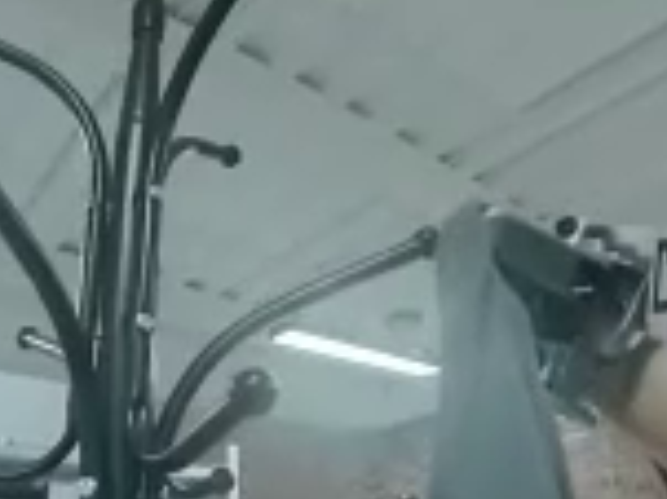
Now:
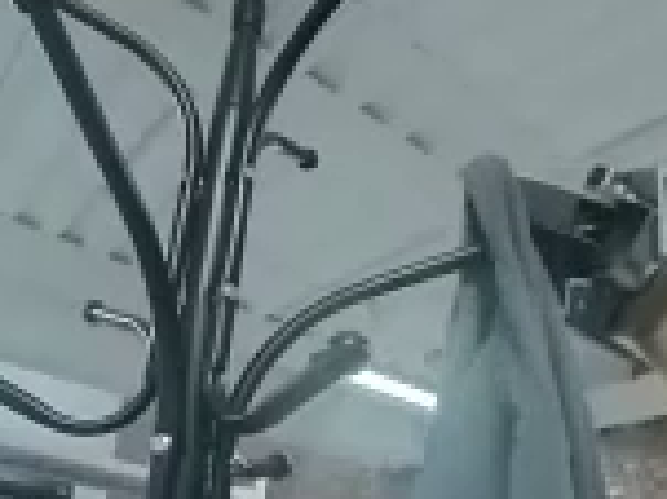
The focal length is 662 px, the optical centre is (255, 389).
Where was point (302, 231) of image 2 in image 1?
[249, 206]
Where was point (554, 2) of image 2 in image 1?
out of view
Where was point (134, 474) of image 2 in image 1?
hidden
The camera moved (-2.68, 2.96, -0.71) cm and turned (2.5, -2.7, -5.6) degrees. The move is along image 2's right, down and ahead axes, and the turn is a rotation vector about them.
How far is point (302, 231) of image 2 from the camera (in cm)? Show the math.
Same point in image 1: (249, 206)
Lens distortion: small
Corrected for the turn = (249, 206) rotated by (-2.5, 2.7, 5.6) degrees = (296, 238)
Disparity in y = 238 - 231 = 7 px, too small to triangulate
Depth: about 290.3 cm
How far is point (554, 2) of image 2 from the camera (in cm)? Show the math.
Same point in image 1: out of view, so can't triangulate
Depth: about 164.9 cm
